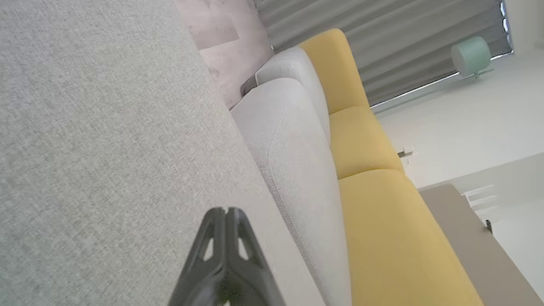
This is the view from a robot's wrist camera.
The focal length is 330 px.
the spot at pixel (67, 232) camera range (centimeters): 13
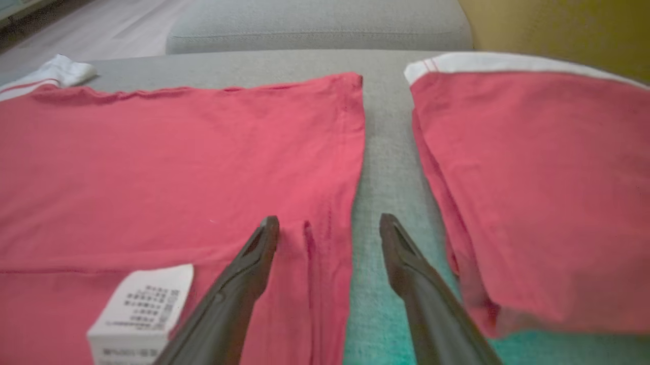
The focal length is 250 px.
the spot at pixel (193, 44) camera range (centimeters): 41
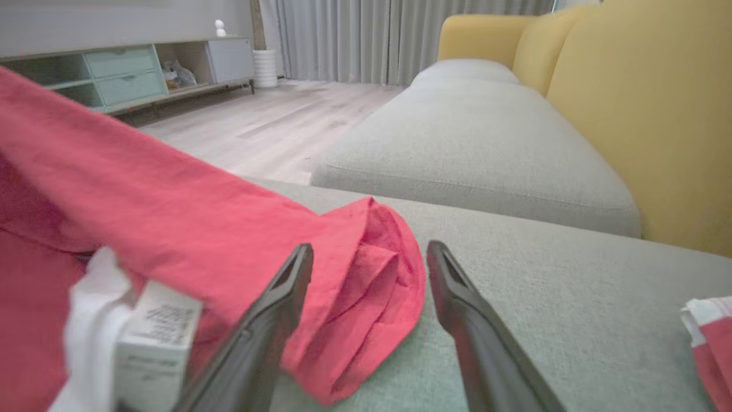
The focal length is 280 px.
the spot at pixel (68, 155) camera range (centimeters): 14
